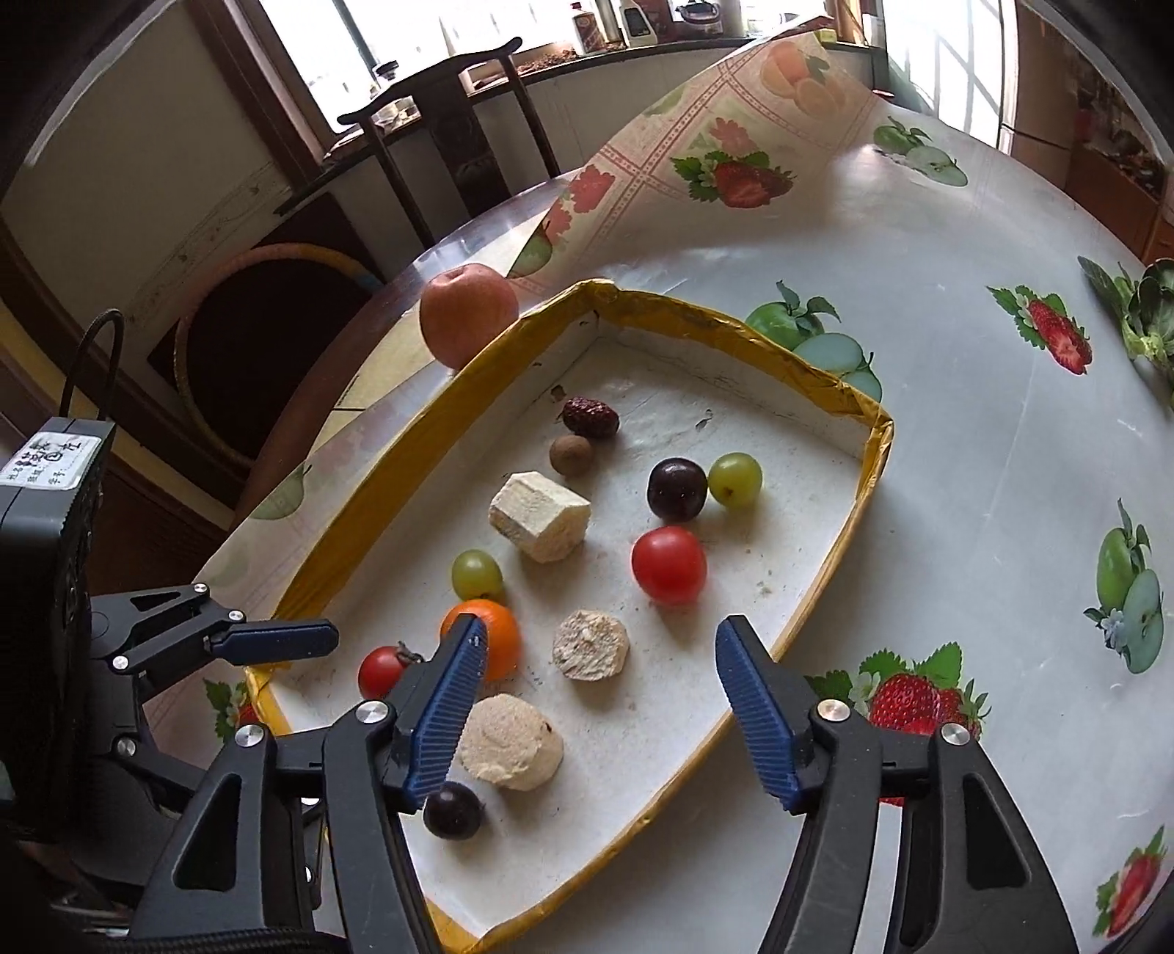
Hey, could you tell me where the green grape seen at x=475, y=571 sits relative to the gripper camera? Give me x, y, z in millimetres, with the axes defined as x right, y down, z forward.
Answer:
(-56, 30, 197)
